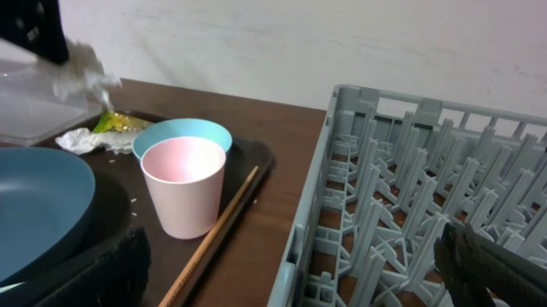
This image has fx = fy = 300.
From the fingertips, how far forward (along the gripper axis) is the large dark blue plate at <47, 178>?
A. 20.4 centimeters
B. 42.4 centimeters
A.
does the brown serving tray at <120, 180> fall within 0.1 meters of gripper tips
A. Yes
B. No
B.
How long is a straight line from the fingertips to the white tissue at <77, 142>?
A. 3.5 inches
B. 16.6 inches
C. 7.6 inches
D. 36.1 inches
B.
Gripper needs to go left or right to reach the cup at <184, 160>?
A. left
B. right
A.
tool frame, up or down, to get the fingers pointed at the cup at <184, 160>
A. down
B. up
A.
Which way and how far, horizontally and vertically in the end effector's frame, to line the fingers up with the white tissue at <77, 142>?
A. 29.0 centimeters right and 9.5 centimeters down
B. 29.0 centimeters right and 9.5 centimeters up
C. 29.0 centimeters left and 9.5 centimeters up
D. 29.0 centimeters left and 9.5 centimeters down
D.
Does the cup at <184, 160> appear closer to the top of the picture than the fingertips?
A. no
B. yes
B.
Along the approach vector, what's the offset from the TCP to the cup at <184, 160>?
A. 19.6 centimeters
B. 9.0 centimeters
A.
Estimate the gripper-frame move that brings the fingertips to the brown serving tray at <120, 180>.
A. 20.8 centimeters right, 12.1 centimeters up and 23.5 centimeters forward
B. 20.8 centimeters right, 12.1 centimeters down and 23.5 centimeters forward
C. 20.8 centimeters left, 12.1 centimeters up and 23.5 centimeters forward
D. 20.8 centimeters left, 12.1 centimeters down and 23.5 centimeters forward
D.
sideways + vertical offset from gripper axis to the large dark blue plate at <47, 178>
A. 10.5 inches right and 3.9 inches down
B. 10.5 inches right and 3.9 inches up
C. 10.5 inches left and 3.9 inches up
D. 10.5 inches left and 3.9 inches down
D.
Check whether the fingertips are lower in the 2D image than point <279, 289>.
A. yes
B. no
B.
